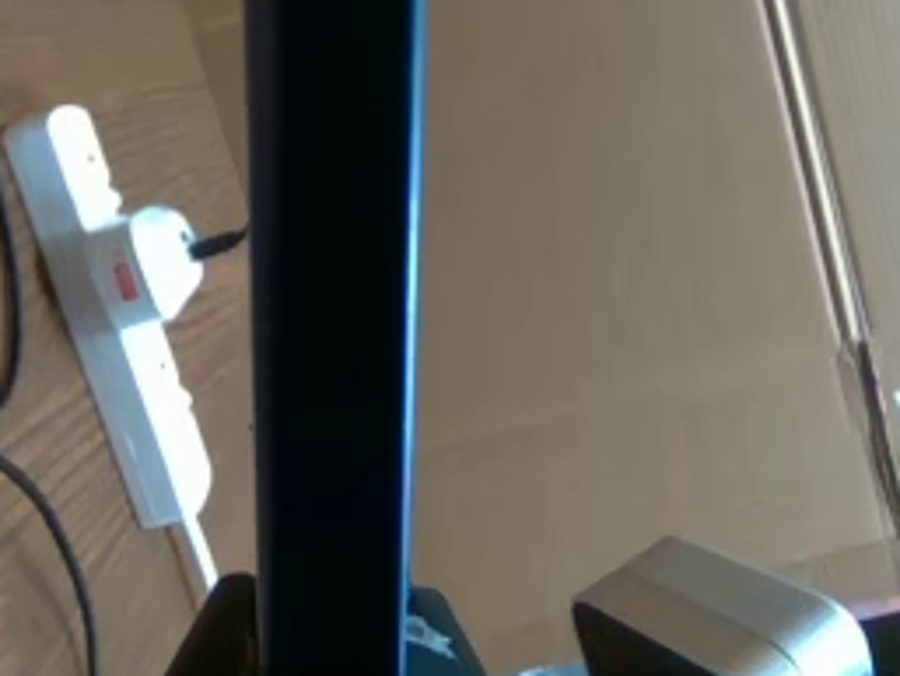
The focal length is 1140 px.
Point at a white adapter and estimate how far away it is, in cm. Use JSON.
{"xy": [117, 260], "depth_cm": 50.9}
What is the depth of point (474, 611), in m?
0.987
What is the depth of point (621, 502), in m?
0.949
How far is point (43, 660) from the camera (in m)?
0.431
